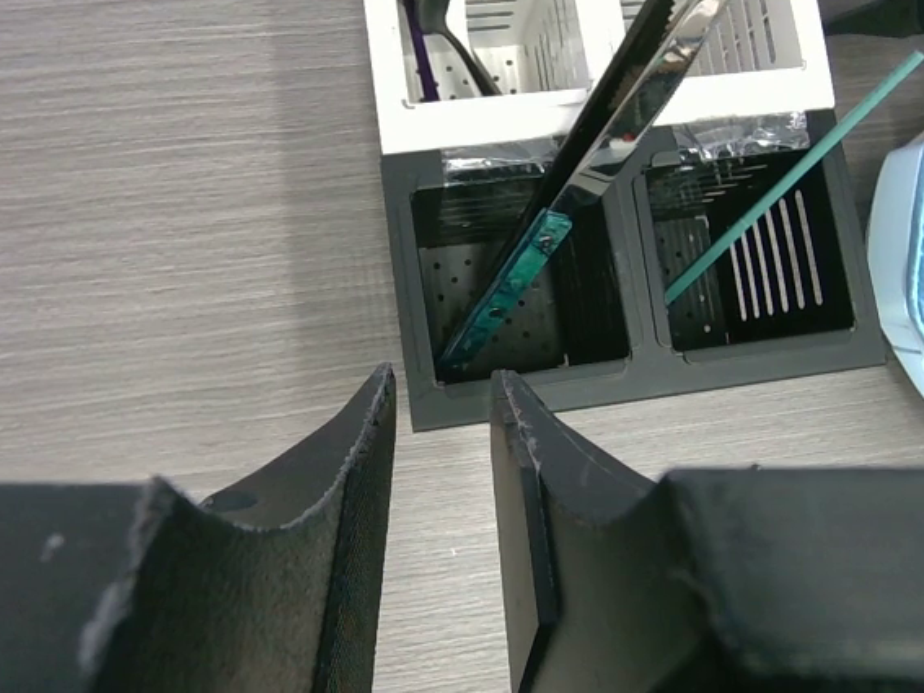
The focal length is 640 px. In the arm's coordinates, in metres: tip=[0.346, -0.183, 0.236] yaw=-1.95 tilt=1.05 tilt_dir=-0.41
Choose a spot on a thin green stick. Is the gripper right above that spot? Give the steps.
Thin green stick: pixel (893, 80)
Spot straight below the gripper: (436, 395)
Error right in the picture ≈ 0.168 m
Error up in the picture ≈ 0.114 m
Picture right, in the arm's axes = (cos(yaw), sin(yaw)) = (cos(-1.95), sin(-1.95)) = (-0.370, -0.929)
Picture up, in the arm's axes = (-sin(yaw), cos(yaw)) = (0.929, -0.370)
Move = error right × picture right + error up × picture up = 0.168 × (-0.370, -0.929) + 0.114 × (0.929, -0.370) = (0.044, -0.198) m
New position = tip + move = (0.346, -0.183) + (0.044, -0.198) = (0.390, -0.381) m
Distance to move = √(0.044² + (-0.198)²) = 0.203 m
Lined up (within 0.02 m)? 0.203 ≥ 0.02, so no
